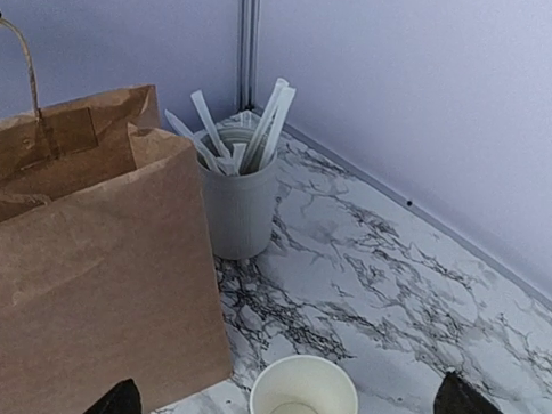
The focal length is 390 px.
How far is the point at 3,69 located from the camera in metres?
0.48

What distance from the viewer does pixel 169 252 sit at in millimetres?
253

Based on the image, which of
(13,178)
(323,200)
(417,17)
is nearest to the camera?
(13,178)

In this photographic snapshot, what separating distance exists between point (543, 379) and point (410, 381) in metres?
0.21

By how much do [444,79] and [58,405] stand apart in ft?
2.05

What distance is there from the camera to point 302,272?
21.48 inches

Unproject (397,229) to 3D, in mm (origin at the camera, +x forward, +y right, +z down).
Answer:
(614, 196, 37)

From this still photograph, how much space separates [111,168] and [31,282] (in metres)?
0.12

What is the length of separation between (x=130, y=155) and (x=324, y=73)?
1.625 feet

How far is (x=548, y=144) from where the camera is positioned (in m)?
0.45

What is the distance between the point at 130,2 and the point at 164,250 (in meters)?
0.52

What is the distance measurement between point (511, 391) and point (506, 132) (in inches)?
14.01

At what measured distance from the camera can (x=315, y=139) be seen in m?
0.78

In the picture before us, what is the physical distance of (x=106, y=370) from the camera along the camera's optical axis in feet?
0.96

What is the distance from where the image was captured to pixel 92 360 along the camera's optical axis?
0.906 feet

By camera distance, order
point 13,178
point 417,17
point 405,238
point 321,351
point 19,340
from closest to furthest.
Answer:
point 19,340, point 13,178, point 321,351, point 417,17, point 405,238

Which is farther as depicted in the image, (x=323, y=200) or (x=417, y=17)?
(x=323, y=200)

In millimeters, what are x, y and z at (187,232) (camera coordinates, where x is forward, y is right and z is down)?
(254, -58, 16)

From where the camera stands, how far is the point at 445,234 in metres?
0.61

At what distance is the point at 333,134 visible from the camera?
745mm

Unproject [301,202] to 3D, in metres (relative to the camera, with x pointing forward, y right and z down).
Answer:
(0.645, 0.042, -0.007)

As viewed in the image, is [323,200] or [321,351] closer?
[321,351]

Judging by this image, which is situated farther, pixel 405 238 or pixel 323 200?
pixel 323 200
